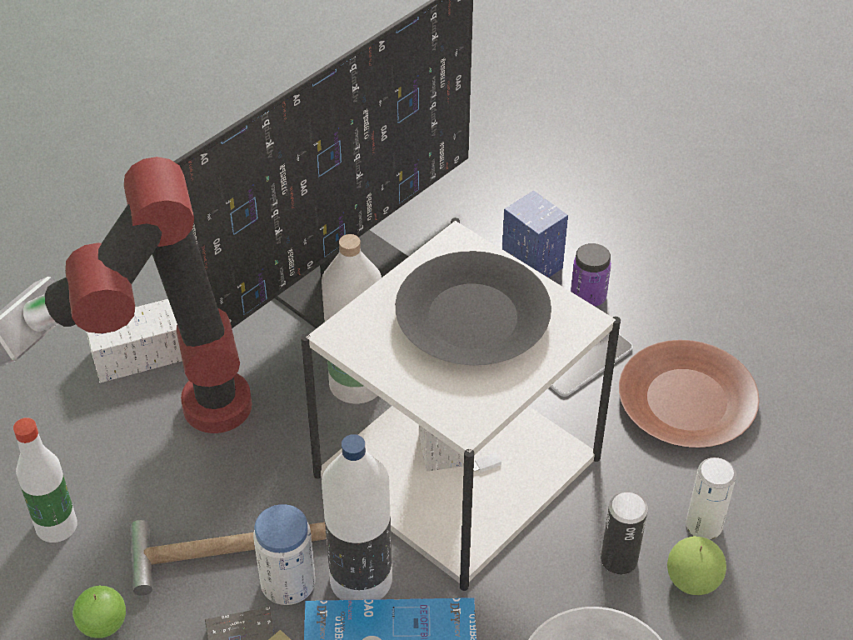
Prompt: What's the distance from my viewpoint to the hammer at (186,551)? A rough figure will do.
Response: 2.1 m

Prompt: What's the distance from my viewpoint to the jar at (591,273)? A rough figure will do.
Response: 2.4 m

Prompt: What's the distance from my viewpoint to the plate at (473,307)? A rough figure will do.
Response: 2.0 m

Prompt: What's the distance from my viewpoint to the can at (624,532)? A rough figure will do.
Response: 2.0 m

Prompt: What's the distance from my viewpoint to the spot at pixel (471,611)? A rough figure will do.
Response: 2.0 m

